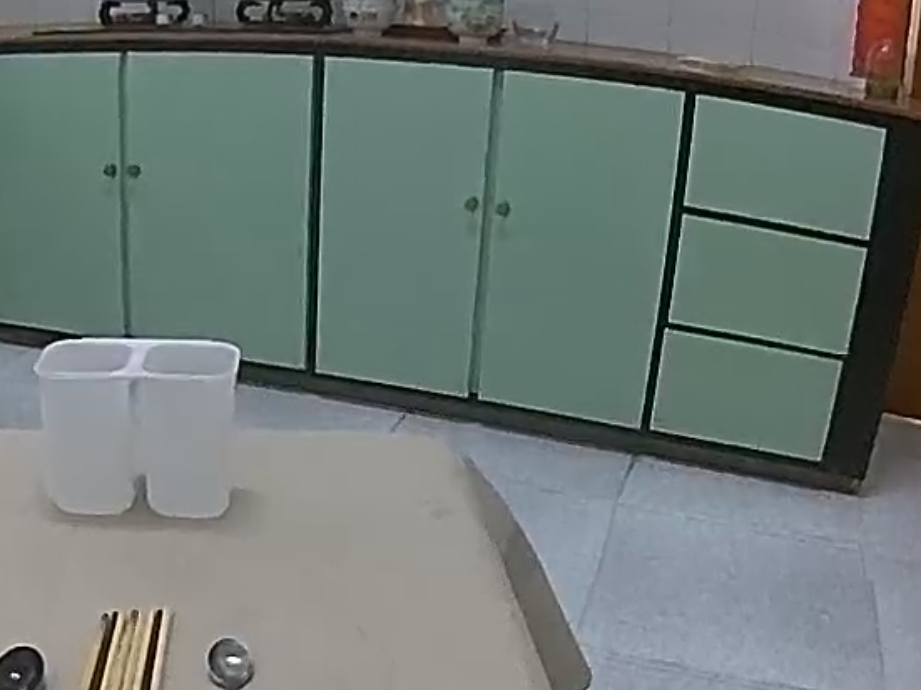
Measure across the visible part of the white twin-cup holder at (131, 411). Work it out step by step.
Actual span ≈ 14.6 cm
Opposite edges: (42, 424), (231, 430)
Span in pixels = √((231 - 42)² + (430 - 424)²) = 189 px
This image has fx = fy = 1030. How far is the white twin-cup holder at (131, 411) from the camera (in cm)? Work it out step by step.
Distance from the camera = focal length × actual span / span in pixels = 1030 × 14.6 / 189 = 79.6 cm
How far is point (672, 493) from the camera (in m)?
1.944
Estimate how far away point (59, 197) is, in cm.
232.1
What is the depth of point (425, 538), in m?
0.786
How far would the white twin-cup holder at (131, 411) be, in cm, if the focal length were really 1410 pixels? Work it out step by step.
Distance from the camera = focal length × actual span / span in pixels = 1410 × 14.6 / 189 = 108.9 cm
